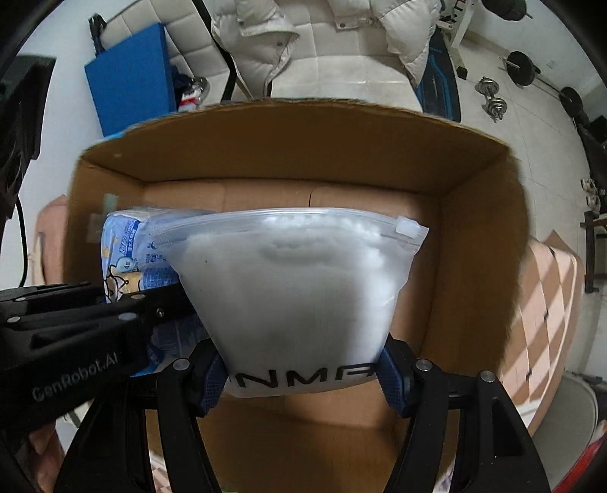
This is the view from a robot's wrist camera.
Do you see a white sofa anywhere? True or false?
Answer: true
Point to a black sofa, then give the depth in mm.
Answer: black sofa not visible
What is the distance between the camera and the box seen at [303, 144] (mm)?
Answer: about 121 mm
